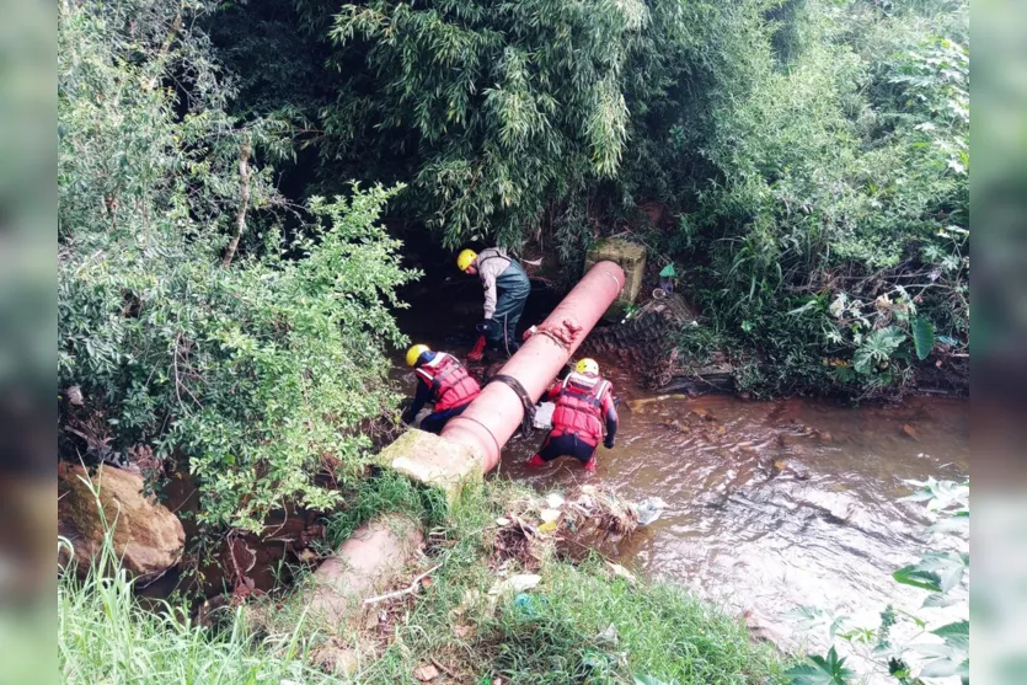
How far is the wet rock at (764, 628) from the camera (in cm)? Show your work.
Opposite edges: (741, 616), (789, 645)
Real span ≈ 36.1 cm
Span in pixels = sqrt((789 - 741)^2 + (645 - 616)^2) = 56 px
Focal length ≈ 680 px
Depth = focal length * real span / span in pixels = 680 * 36.1 / 56 = 438.4 cm
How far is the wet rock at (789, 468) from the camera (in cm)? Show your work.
Opposite edges: (772, 466), (810, 474)
Real span ≈ 35.9 cm
Span in pixels = sqrt((810 - 772)^2 + (474 - 466)^2) = 39 px
Depth = focal length * real span / span in pixels = 680 * 35.9 / 39 = 625.9 cm
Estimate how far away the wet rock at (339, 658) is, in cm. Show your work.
Opposite edges: (313, 654), (360, 666)
Real span ≈ 24.3 cm
Span in pixels = sqrt((360 - 313)^2 + (666 - 654)^2) = 49 px
Depth = focal length * real span / span in pixels = 680 * 24.3 / 49 = 337.2 cm
